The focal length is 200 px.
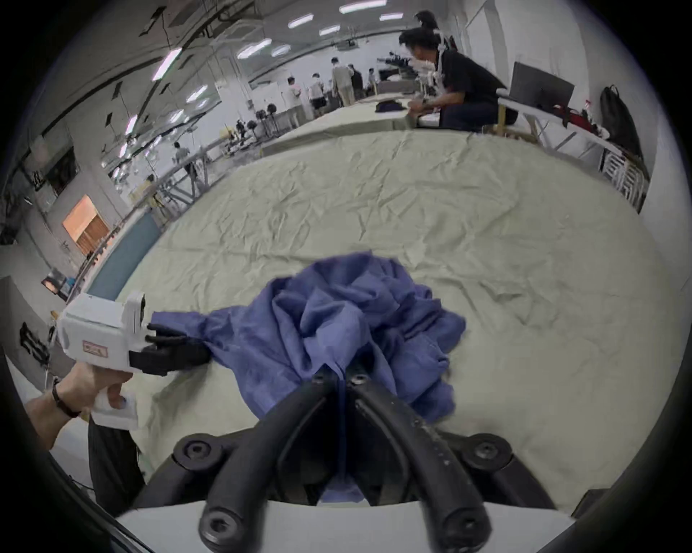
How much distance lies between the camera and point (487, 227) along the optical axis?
0.262 meters

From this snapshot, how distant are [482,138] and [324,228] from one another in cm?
68.8

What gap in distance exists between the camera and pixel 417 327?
16.0 cm

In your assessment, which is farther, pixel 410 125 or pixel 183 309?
pixel 410 125

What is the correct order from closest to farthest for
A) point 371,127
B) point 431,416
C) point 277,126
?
1. point 431,416
2. point 371,127
3. point 277,126

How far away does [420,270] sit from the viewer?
0.247m

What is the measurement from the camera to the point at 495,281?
0.681 feet

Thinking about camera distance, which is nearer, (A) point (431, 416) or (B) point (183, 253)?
(A) point (431, 416)

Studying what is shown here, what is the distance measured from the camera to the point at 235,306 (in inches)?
11.30

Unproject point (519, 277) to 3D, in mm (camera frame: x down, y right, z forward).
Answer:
(0, 220, 200)

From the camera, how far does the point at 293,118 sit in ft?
16.094

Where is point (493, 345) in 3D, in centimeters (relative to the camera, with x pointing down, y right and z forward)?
(7.0, 15.1, 16.7)

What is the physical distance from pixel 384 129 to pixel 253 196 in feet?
3.115

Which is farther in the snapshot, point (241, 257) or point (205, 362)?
point (241, 257)

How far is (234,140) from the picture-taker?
219.55 inches

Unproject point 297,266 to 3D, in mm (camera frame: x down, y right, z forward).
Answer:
(-15, -76, 306)

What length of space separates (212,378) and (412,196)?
1.447ft

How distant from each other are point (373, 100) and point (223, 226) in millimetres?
3544

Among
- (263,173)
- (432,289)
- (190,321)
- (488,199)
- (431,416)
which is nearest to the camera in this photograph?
(431,416)

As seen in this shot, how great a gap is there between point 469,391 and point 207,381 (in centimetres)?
31.7

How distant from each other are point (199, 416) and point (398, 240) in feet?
1.236

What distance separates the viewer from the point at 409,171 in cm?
41.8

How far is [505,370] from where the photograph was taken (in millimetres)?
147
